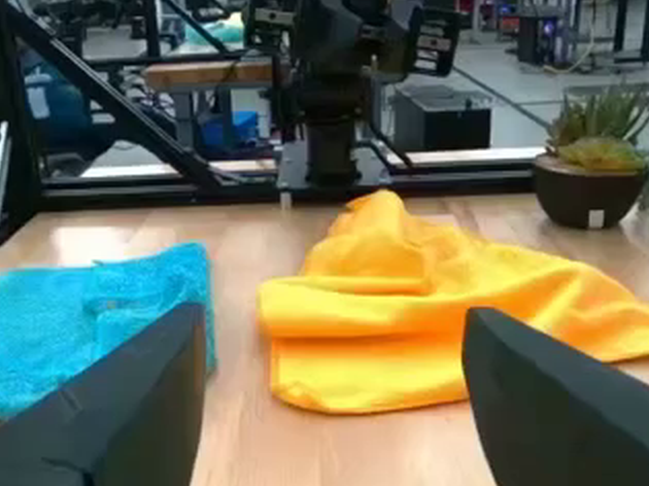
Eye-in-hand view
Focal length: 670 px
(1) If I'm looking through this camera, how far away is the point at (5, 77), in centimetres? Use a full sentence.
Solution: The point at (5, 77) has a depth from the camera of 64.0cm.
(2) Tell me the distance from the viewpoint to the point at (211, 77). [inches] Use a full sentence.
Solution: The point at (211, 77) is at a depth of 56.9in.
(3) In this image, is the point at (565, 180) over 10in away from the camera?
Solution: yes
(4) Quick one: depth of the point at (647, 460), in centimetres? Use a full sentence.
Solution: The camera sees the point at (647, 460) at a depth of 6.8cm.
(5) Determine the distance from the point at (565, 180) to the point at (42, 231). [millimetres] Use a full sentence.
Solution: Between the point at (565, 180) and the point at (42, 231), the distance is 524mm.
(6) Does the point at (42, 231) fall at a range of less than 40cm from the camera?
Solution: no
